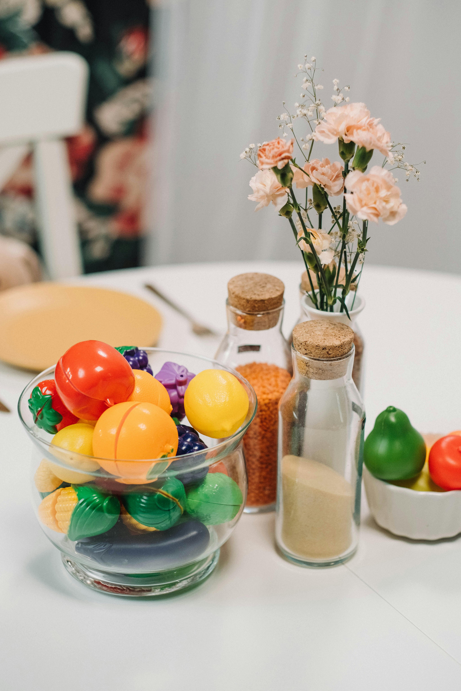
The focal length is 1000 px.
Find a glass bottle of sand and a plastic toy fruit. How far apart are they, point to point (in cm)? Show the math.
Glass bottle of sand: at (319, 448), depth: about 76.4 cm
Plastic toy fruit: at (147, 546), depth: about 71.8 cm
Difference in the image plane: about 14.4 cm
Depth difference = 76.4 - 71.8 = 4.6 cm
Total distance = sqrt(difference in the image plane^2 + depth difference^2) = sqrt(14.4^2 + 4.6^2) = 15.1 cm
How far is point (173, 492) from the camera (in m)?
0.70
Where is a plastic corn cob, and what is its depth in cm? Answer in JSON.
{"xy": [79, 511], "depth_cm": 70.1}
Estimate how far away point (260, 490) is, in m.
0.86
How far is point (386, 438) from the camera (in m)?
0.80
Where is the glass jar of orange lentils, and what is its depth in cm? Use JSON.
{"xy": [261, 370], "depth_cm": 84.7}
